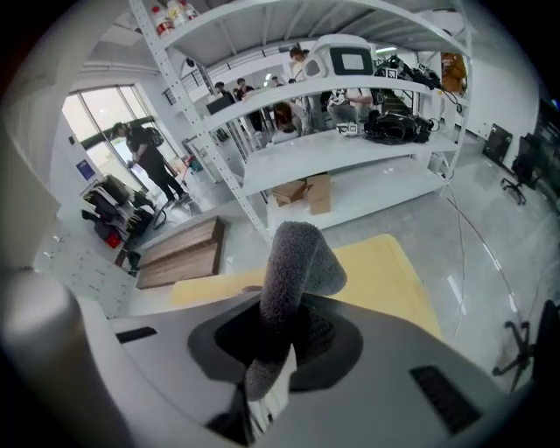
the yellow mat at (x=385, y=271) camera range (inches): 7.4
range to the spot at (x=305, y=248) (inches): 3.0
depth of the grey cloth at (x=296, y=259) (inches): 2.9
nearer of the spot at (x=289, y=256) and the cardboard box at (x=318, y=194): spot at (x=289, y=256)
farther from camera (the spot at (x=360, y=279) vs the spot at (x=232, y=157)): spot at (x=232, y=157)
